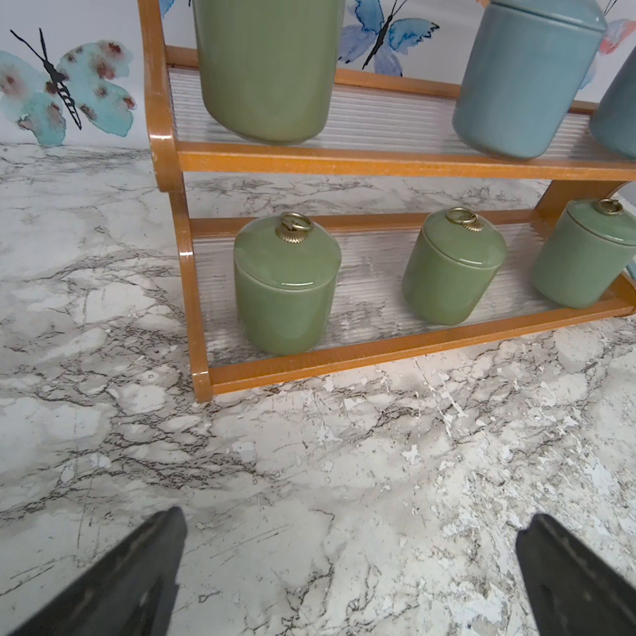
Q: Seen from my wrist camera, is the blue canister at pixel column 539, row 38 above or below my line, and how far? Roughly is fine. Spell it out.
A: Up: five inches
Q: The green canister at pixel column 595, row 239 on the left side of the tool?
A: No
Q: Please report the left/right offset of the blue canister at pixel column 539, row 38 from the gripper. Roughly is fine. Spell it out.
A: Right: four inches
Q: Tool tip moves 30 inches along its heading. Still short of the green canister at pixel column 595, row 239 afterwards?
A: No
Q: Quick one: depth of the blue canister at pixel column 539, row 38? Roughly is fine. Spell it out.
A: Eight inches
